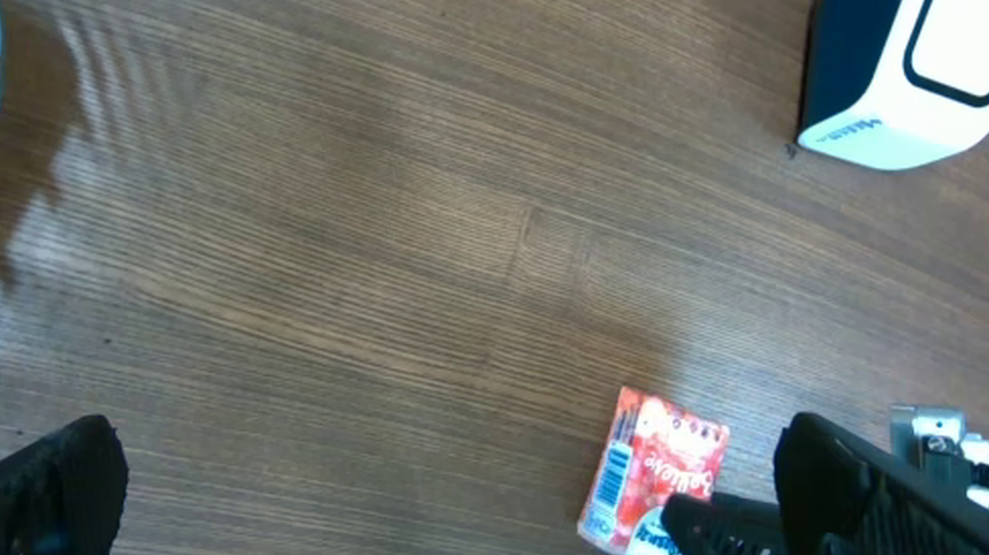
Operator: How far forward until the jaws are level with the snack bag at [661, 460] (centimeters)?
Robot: 15.9
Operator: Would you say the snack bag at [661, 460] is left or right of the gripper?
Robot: right
